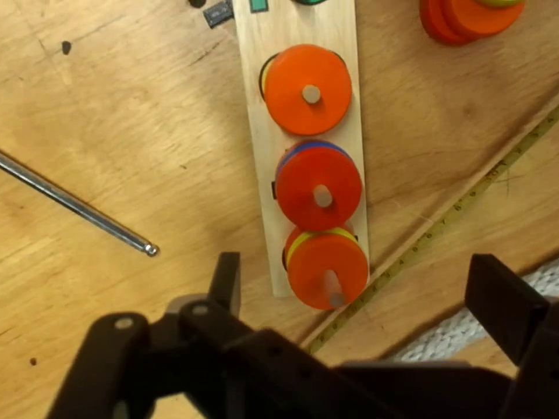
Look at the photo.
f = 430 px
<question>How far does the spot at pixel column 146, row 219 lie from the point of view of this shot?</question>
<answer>Approximately 23.4 cm.</answer>
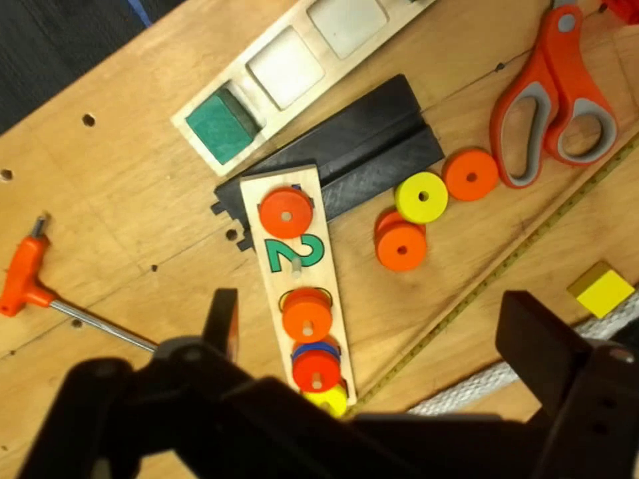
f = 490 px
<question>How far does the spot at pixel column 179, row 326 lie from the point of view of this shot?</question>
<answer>Approximately 40.2 cm.</answer>
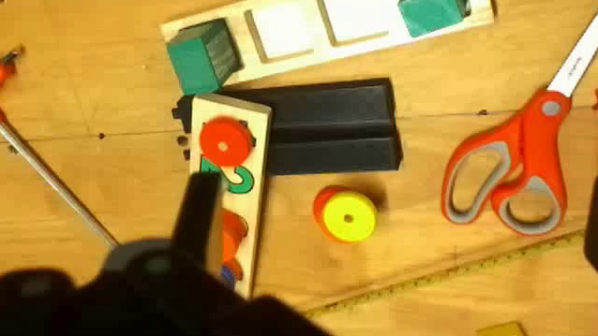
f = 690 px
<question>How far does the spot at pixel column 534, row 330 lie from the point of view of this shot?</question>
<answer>Approximately 52.3 cm.</answer>
